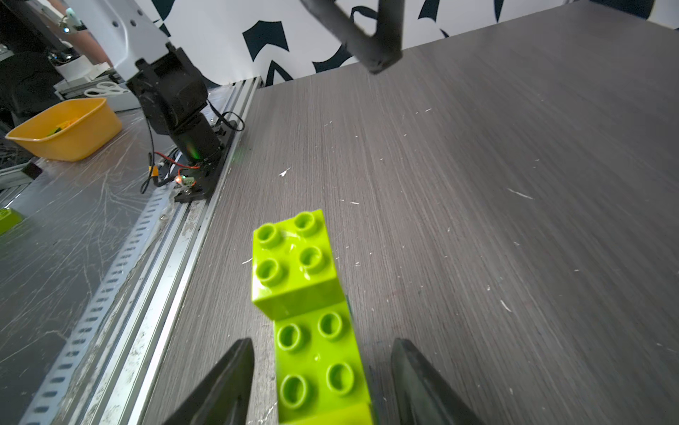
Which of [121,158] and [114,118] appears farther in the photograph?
[114,118]

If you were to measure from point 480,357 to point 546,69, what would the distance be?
1.437 feet

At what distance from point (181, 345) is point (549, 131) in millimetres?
477

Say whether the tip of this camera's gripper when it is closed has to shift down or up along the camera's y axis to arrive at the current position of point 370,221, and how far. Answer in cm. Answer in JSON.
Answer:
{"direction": "up", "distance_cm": 4.2}

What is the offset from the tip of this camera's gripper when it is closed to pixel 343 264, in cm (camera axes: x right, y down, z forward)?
(1.7, -0.2, 15.2)

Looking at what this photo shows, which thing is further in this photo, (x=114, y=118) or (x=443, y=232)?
(x=114, y=118)

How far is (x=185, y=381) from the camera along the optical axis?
213 mm

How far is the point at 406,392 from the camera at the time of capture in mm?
80

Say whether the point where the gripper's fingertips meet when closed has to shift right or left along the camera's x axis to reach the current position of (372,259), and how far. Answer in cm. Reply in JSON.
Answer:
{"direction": "right", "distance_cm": 4.6}

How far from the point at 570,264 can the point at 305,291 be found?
243 mm

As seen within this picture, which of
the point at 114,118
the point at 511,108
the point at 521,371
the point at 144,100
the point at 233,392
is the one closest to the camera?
the point at 233,392

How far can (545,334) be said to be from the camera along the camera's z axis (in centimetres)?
17.6

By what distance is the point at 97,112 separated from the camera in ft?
1.743

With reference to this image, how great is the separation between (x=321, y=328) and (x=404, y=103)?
15.87 inches

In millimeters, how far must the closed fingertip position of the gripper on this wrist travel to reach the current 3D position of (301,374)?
16

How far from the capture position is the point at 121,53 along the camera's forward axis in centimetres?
29.0

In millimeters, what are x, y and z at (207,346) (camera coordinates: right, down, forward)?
(-114, 118, 228)

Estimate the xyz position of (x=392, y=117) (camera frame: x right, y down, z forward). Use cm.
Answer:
(10.6, -14.7, 38.8)

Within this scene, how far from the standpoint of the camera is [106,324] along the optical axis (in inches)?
10.50

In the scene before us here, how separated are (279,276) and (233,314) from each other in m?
0.189

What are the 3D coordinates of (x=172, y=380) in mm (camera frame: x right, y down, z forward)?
(-141, 141, 217)

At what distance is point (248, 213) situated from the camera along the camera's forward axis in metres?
0.327

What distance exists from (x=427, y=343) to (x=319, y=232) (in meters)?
0.152

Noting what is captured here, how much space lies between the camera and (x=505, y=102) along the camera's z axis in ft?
1.138

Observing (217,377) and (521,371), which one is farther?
(521,371)

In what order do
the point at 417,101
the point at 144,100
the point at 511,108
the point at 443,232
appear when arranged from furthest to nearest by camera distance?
the point at 417,101
the point at 511,108
the point at 144,100
the point at 443,232

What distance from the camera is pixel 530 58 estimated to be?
0.403 m
